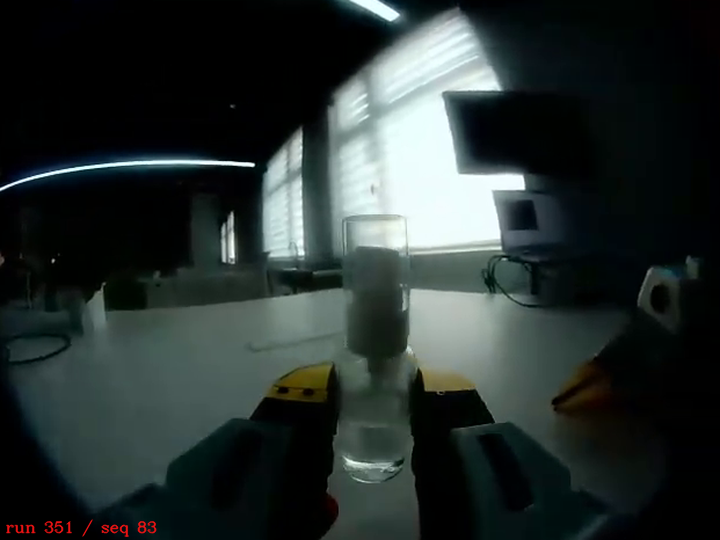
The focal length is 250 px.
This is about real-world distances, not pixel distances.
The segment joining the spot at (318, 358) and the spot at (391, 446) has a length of 0.3 metres.
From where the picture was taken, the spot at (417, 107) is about 1.4 metres away.
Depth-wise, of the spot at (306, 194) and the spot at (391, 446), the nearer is the spot at (391, 446).
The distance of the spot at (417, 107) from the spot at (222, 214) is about 3.7 metres.
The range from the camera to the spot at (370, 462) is 0.1 metres.
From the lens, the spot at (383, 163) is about 1.7 metres away.
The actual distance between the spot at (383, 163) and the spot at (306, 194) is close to 1.1 metres.
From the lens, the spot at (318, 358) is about 0.4 metres away.
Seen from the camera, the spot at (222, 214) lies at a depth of 3.8 metres.
